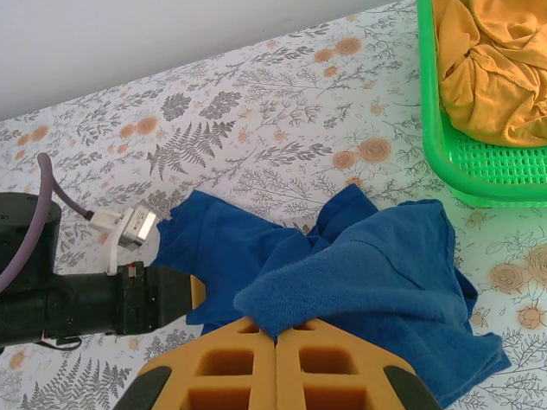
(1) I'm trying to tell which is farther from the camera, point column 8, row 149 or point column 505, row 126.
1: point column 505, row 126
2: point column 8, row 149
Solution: 2
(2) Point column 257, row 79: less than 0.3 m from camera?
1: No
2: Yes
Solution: 1
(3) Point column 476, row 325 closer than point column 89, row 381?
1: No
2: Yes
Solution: 2
